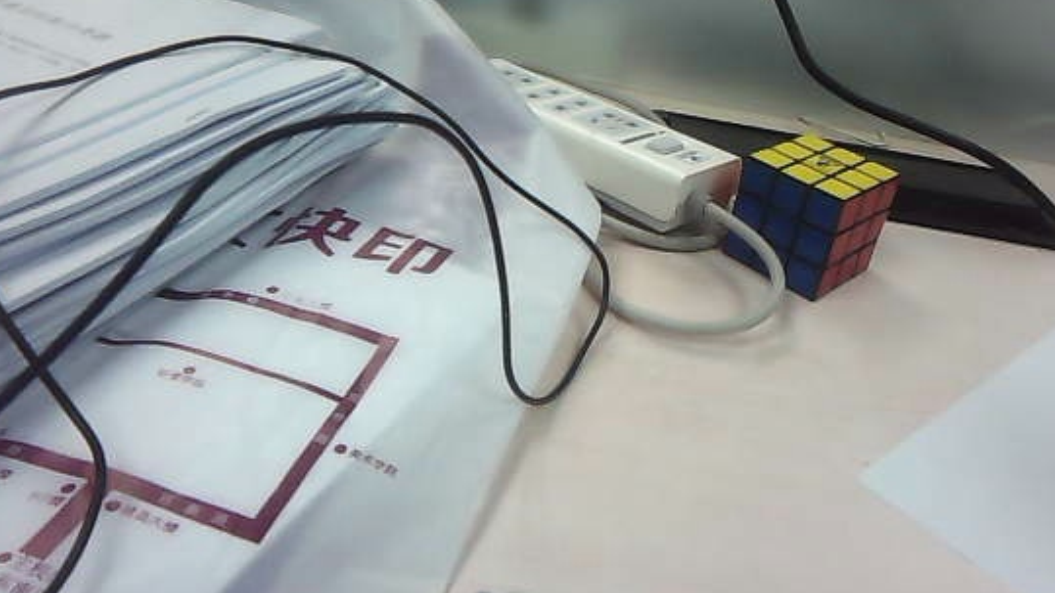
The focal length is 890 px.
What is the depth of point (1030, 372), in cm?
41.3
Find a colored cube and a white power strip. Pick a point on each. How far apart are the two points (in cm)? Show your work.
Colored cube: at (813, 196), depth: about 42.1 cm
White power strip: at (656, 175), depth: about 44.7 cm
Gap across the image: about 7.3 cm
Depth gap = 44.7 - 42.1 = 2.6 cm
Total distance = sqrt(gap across the image^2 + depth gap^2) = sqrt(7.3^2 + 2.6^2) = 7.7 cm
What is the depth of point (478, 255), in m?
0.38
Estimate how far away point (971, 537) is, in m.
0.32
